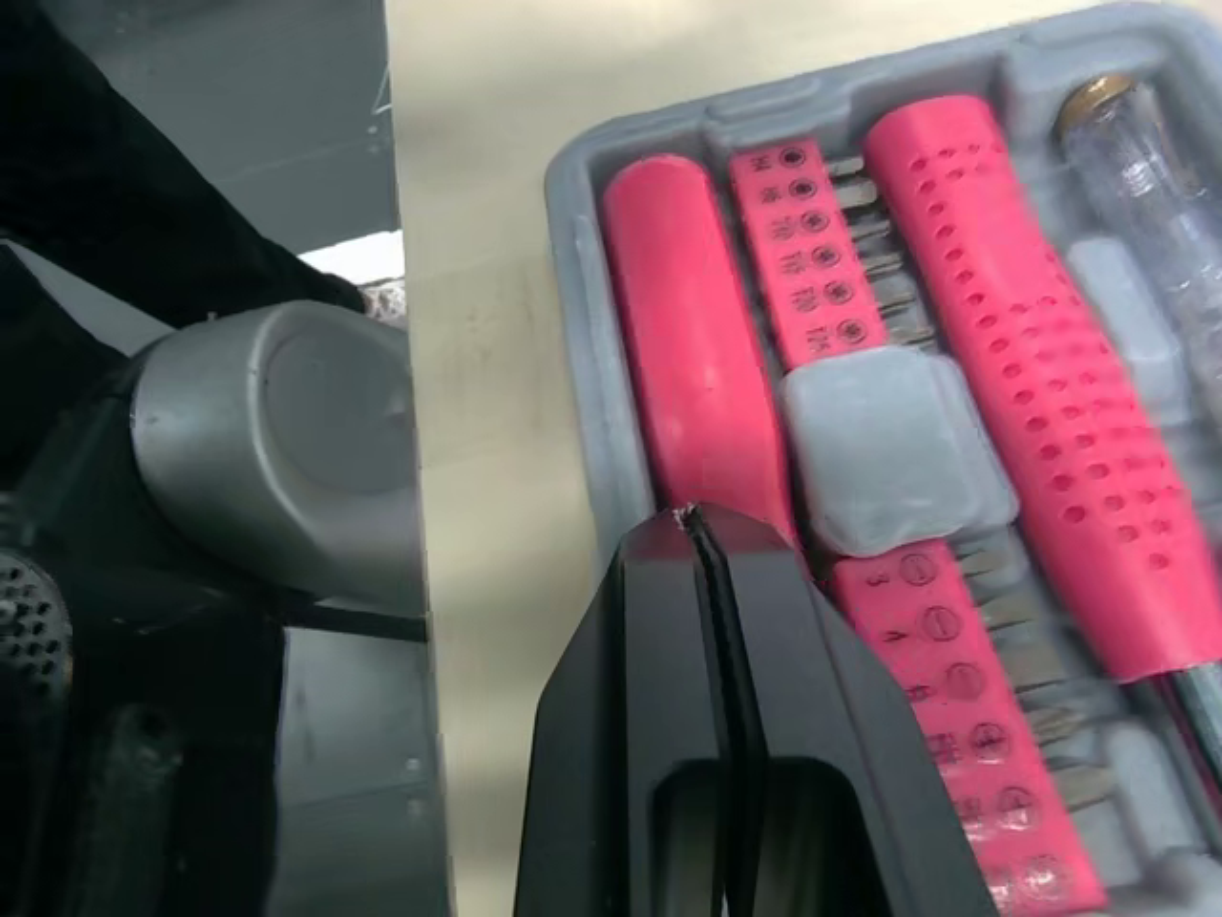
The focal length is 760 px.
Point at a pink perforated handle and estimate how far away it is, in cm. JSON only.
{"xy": [1104, 511], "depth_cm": 10.5}
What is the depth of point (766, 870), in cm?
6.1
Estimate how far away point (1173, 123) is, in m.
0.132
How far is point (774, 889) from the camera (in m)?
0.062
